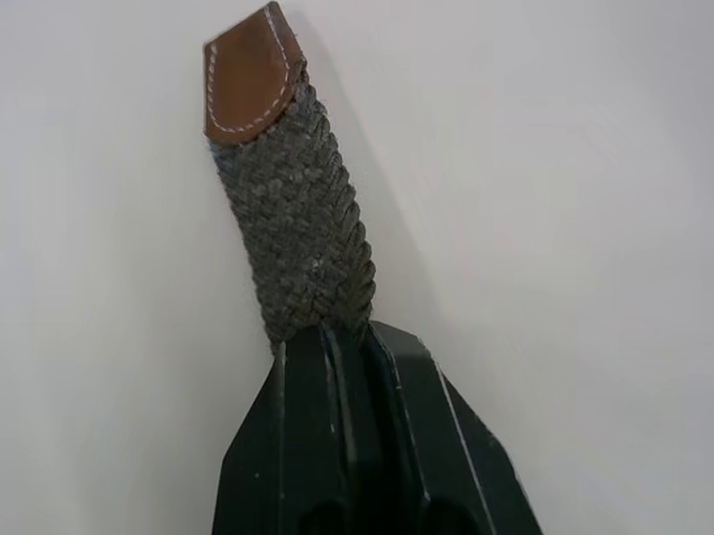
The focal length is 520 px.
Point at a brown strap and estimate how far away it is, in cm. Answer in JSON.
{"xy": [255, 61], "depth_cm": 10.0}
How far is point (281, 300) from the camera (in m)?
0.095
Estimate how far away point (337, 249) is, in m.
0.091
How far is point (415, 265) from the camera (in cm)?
10.7
